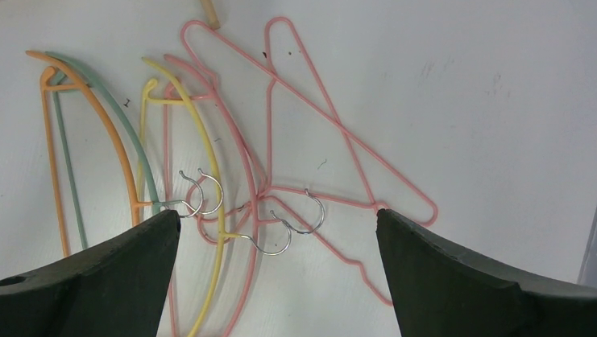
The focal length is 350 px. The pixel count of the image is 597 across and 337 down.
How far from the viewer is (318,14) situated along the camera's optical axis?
1.463 feet

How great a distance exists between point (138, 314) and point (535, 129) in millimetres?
518

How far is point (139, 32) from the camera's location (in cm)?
43.0

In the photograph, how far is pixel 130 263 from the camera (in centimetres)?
9.8

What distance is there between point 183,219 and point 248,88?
0.609 ft

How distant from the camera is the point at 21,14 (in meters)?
0.419

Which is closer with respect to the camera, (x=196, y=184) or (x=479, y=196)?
(x=196, y=184)

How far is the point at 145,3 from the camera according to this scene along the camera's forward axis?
16.92 inches

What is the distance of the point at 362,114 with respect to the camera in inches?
17.76

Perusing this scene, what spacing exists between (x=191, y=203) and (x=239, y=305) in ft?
0.470

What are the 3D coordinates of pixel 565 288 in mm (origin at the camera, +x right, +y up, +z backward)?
(54, -25, -73)

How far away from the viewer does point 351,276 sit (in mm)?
451

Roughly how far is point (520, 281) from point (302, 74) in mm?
397

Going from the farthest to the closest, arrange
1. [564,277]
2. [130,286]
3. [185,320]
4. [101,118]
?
[564,277] → [185,320] → [101,118] → [130,286]

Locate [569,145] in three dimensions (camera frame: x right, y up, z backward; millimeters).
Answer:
(352, 29, -470)

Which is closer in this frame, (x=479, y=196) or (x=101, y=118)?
(x=101, y=118)

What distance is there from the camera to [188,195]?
17.11 inches

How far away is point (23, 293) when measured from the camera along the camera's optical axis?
0.059 meters

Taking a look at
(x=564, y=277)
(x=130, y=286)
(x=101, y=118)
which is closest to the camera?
(x=130, y=286)

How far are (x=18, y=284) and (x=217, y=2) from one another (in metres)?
0.436

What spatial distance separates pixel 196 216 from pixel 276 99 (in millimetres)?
181

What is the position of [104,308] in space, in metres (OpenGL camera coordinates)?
(-0.049, -0.035, -0.084)
